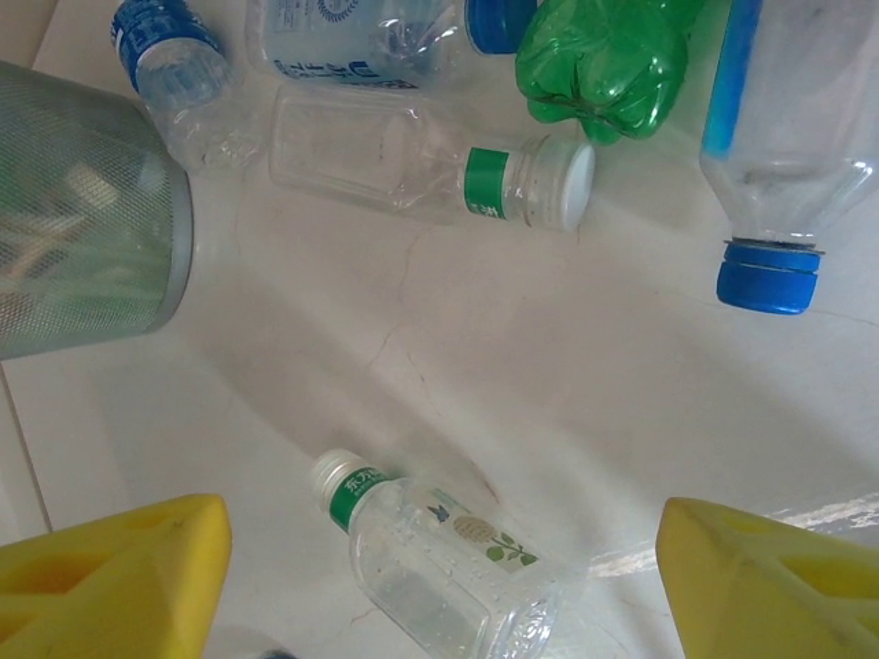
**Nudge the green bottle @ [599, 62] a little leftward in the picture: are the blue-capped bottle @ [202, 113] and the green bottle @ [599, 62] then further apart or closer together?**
Closer together.

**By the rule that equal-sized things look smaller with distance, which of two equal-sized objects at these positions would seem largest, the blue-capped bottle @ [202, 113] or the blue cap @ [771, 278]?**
The blue cap.

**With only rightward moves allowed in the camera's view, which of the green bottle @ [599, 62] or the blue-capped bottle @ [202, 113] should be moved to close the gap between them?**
The blue-capped bottle.

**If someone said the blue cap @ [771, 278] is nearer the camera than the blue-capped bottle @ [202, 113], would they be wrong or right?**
Right.

